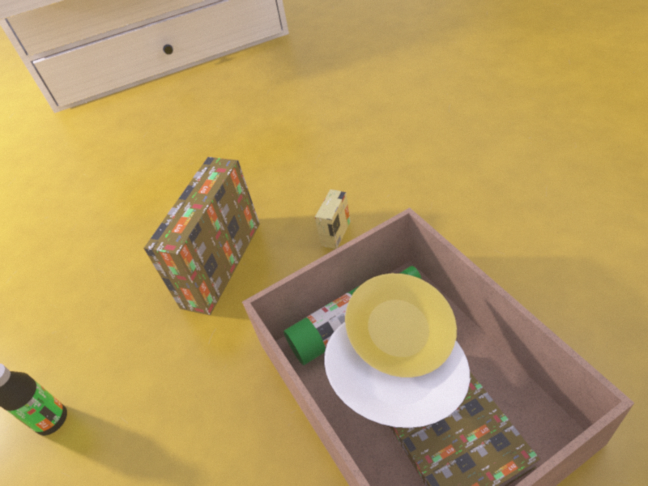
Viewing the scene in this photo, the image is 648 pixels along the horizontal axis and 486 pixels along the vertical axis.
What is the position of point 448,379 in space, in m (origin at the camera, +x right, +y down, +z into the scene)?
(0.157, 0.172, 0.659)

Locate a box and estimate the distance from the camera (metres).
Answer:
(333,219), 0.903 metres

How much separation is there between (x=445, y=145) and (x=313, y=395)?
0.613 m

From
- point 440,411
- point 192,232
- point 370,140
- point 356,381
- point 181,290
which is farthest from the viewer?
point 370,140

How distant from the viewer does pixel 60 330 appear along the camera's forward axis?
917 mm

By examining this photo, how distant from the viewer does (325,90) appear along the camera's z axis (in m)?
1.314

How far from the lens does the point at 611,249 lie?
34.01 inches

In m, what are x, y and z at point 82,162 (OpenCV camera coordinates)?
(-0.581, -0.194, 1.254)

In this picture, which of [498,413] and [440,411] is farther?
[498,413]

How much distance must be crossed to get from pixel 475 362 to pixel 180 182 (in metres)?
0.730

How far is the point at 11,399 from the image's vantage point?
70.9cm

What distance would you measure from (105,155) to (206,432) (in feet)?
2.578

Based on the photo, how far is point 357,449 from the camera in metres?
0.701

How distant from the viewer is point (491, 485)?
2.043 feet

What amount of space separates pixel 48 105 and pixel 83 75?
0.548 ft

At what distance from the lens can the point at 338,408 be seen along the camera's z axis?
2.442 feet

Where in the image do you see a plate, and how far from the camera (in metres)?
(400, 325), 0.710 metres

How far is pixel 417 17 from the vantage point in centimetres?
150.3

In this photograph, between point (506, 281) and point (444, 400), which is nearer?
point (444, 400)
